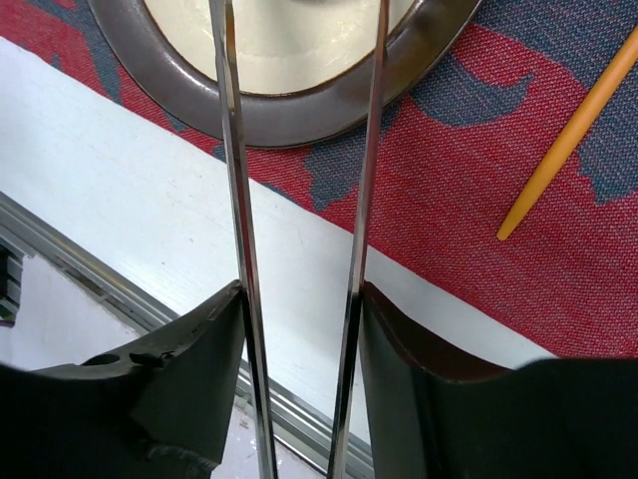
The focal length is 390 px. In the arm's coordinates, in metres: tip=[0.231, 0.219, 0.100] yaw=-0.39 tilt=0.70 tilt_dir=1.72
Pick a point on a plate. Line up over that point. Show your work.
Plate: pixel (322, 102)
Going straight down, the gripper lands at: (363, 237)
Gap right in the picture ~ -0.017 m
Gap up in the picture ~ 0.070 m
Picture right, in the arm's axes = (cos(yaw), sin(yaw)) = (cos(-0.39), sin(-0.39)) = (0.925, -0.380)
Picture up, in the arm's axes = (-sin(yaw), cos(yaw)) = (0.380, 0.925)
Move = gap right * picture right + gap up * picture up = -0.017 * (0.925, -0.380) + 0.070 * (0.380, 0.925) = (0.011, 0.071) m
Goal = tip + move = (0.231, 0.219) + (0.011, 0.071) = (0.242, 0.290) m
Distance to move = sqrt(0.011**2 + 0.071**2) = 0.072 m
Lined up before moving (within 0.02 m)? 0.072 >= 0.02, so no
